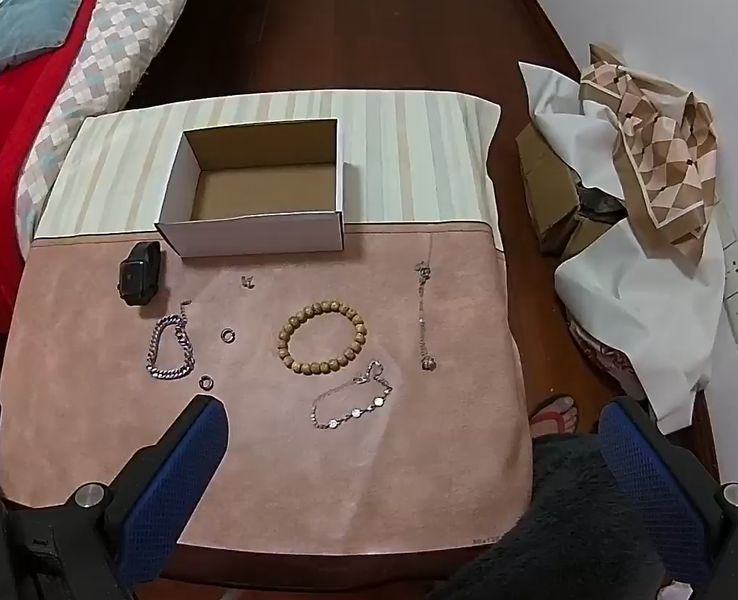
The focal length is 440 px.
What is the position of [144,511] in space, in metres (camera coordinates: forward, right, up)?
(0.069, -0.043, -0.040)

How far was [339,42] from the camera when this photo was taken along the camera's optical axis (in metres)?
1.252

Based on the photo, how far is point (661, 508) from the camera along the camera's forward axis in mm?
68

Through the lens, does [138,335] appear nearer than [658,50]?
Yes

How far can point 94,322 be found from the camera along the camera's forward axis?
0.419 metres

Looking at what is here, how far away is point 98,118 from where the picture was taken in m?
0.536

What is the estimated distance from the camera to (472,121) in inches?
21.16

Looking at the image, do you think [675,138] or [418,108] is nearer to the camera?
[418,108]

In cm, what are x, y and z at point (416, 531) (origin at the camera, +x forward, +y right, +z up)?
(35.0, 3.7, -20.3)

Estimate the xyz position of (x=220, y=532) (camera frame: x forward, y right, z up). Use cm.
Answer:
(34.5, -13.7, -20.9)

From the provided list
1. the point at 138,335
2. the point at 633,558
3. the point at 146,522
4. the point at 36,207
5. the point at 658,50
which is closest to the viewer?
the point at 146,522

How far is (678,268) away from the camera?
691mm

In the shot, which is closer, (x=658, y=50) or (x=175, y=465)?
(x=175, y=465)

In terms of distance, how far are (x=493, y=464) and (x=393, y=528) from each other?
0.107 meters

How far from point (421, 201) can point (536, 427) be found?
523 millimetres

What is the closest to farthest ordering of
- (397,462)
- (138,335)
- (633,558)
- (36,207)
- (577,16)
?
(633,558), (397,462), (138,335), (36,207), (577,16)

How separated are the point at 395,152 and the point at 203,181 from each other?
232 millimetres

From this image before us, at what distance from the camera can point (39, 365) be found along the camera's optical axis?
1.303 ft

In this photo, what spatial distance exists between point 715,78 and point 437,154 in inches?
24.89

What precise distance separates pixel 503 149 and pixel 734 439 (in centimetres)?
90.3

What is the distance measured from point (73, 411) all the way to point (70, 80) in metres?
0.521

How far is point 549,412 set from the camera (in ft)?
2.569

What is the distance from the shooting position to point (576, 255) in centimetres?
81.7
